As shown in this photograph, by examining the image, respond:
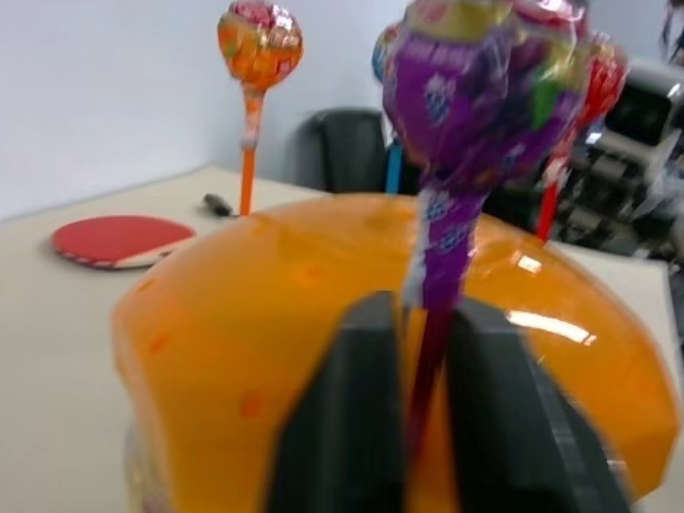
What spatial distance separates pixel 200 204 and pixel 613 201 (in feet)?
1.93

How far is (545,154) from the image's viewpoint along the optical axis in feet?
0.26

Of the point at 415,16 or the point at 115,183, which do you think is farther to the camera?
the point at 115,183

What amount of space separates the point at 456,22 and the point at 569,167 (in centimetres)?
30.5

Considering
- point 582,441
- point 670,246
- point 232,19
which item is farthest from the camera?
point 670,246

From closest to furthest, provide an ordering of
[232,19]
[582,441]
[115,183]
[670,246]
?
[582,441], [232,19], [670,246], [115,183]

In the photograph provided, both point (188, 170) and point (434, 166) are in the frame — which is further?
point (188, 170)

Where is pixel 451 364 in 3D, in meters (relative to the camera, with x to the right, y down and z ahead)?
(0.016, 0.016, 0.085)

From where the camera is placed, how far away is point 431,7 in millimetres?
80

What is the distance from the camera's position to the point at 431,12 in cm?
7.9

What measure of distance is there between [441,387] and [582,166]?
310 millimetres

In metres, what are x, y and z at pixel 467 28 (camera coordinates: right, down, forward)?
(0.017, -0.030, 0.075)

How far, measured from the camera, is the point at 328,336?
108 millimetres

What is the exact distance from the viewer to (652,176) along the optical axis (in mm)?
348

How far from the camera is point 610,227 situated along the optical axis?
37.4 centimetres

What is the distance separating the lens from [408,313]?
0.295ft

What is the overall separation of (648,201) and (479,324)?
1.084ft

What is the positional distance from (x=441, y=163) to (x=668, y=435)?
0.08m

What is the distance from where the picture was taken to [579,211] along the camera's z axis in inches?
14.67

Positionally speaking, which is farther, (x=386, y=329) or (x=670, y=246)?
(x=670, y=246)

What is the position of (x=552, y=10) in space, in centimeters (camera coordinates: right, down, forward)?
(2.8, -3.3, 7.6)

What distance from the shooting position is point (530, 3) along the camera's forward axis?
0.07 meters
